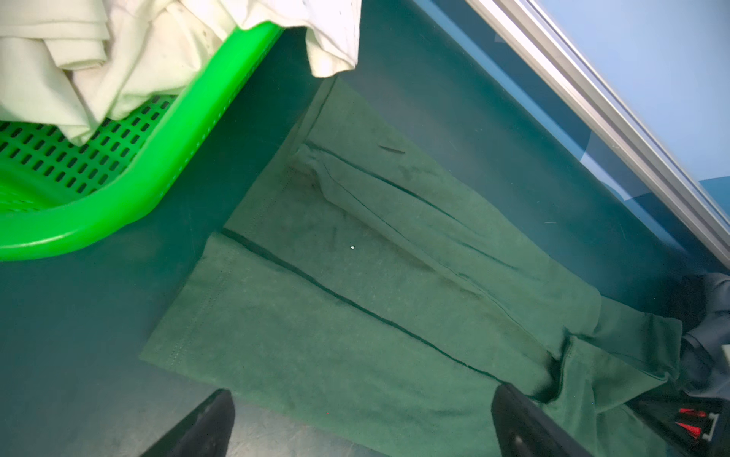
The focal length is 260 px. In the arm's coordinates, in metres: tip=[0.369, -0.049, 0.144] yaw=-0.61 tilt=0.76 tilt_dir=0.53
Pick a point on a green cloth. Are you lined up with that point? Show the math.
Green cloth: pixel (368, 299)
Spot straight below the gripper: (298, 335)
Offset right in the picture ≈ 0.064 m
Offset up in the picture ≈ 0.027 m
Picture right, in the arm's axes = (cos(yaw), sin(yaw)) = (cos(-0.61), sin(-0.61)) = (0.820, -0.573)
Picture up, in the arm's axes = (-sin(yaw), cos(yaw)) = (0.573, 0.820)
Move = offset right × picture right + offset up × picture up = 0.064 × (0.820, -0.573) + 0.027 × (0.573, 0.820) = (0.068, -0.015) m
Target = tip + move = (0.369, -0.049) + (0.068, -0.015) = (0.437, -0.064) m
Length of the move = √(0.068² + (-0.015)²) = 0.070 m
Lined up (within 0.02 m)? 0.070 ≥ 0.02, so no
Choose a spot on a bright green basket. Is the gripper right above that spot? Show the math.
Bright green basket: pixel (74, 192)
Spot straight below the gripper: (298, 335)
Offset right in the picture ≈ -0.152 m
Offset up in the picture ≈ 0.094 m
Picture right, in the arm's axes = (cos(yaw), sin(yaw)) = (cos(-0.61), sin(-0.61)) = (0.820, -0.573)
Picture up, in the arm's axes = (-sin(yaw), cos(yaw)) = (0.573, 0.820)
Move = offset right × picture right + offset up × picture up = -0.152 × (0.820, -0.573) + 0.094 × (0.573, 0.820) = (-0.071, 0.164) m
Target = tip + move = (0.369, -0.049) + (-0.071, 0.164) = (0.298, 0.115) m
Length of the move = √((-0.071)² + 0.164²) = 0.179 m
Lined up (within 0.02 m)? 0.179 ≥ 0.02, so no
